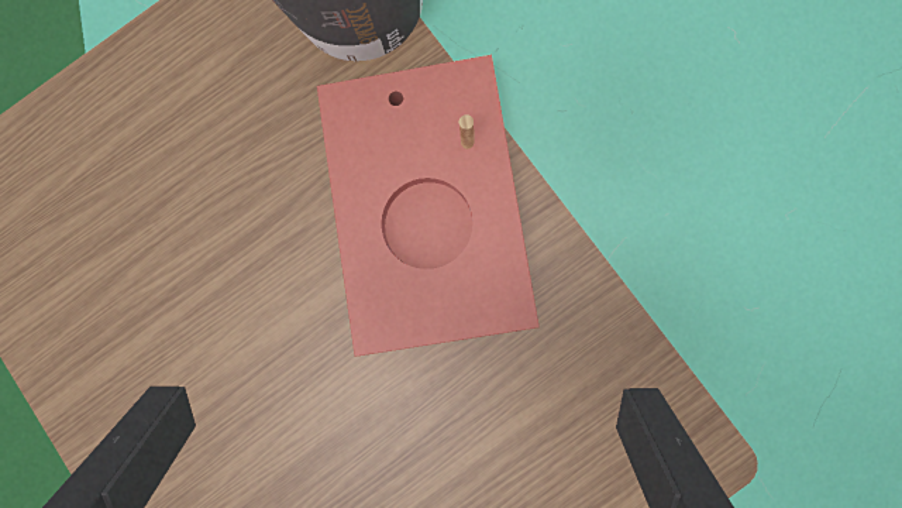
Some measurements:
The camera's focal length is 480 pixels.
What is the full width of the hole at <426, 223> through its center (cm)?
5.1
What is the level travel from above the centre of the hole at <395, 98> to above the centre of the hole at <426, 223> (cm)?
7.4
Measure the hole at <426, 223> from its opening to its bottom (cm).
1.1
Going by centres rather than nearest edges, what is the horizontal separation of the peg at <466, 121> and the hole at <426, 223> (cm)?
5.1
